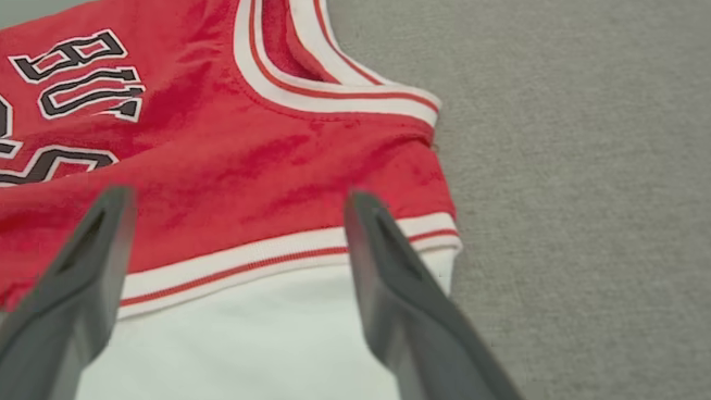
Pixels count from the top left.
the spot at (602, 233)/the spot at (599, 134) farther from lens = the spot at (599, 134)
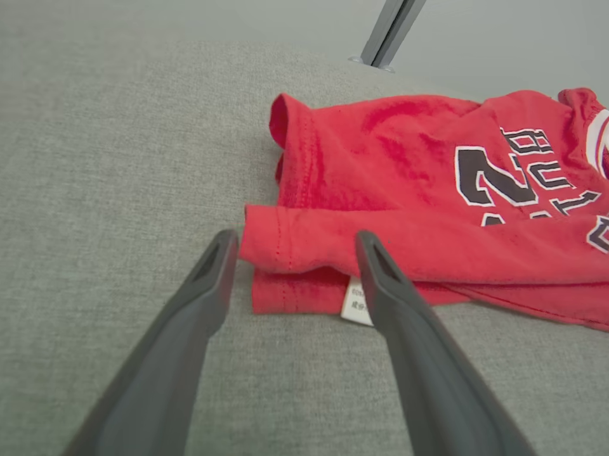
the white label near (355, 303)/the spot at (554, 50) farther from lens = the spot at (554, 50)
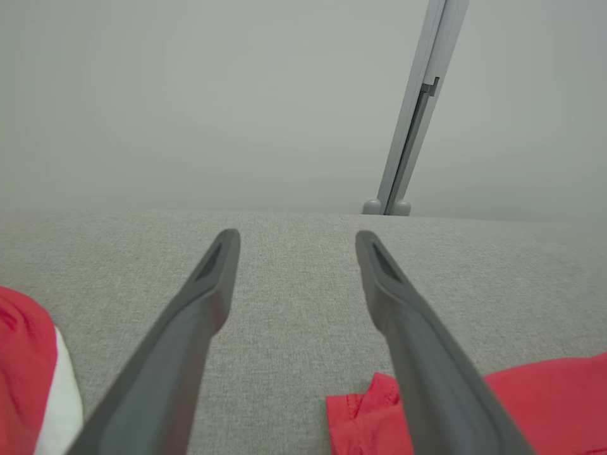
the spot at (488, 292)/the spot at (286, 175) farther from lens = the spot at (286, 175)
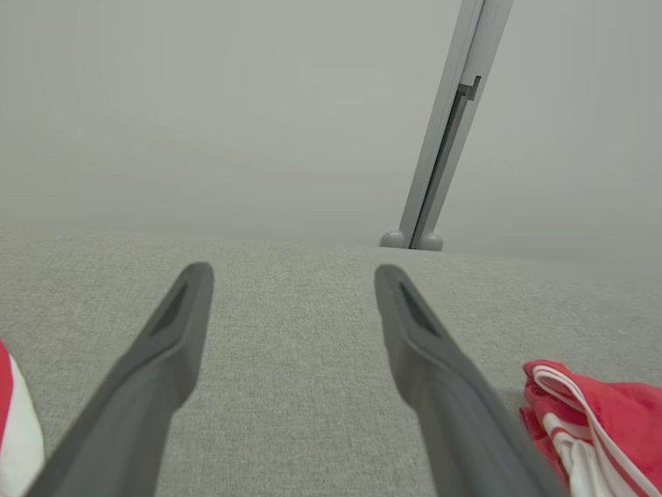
the grey tabletop near (291, 454)/the spot at (188, 290) farther from lens = the grey tabletop near (291, 454)
